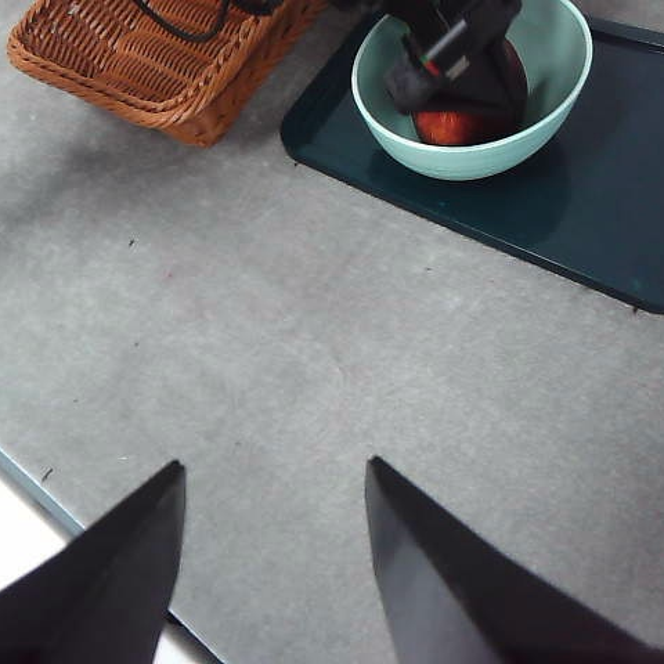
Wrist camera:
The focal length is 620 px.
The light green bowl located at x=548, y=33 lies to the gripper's right.
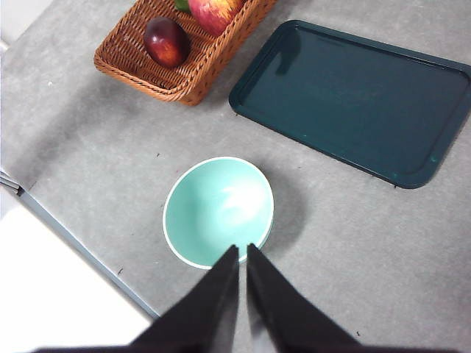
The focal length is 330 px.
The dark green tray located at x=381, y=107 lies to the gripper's right.
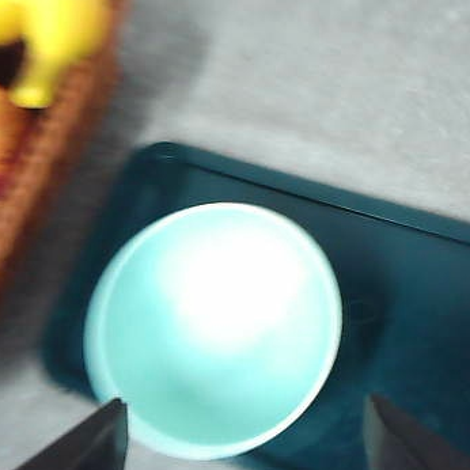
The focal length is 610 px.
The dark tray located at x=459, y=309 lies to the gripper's right.
